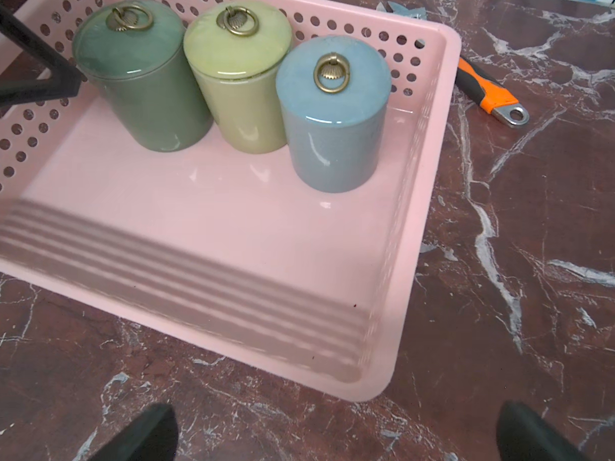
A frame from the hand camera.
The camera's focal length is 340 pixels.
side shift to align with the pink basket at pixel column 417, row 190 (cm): right by 4.8
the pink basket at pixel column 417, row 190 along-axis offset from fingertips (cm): 12.8
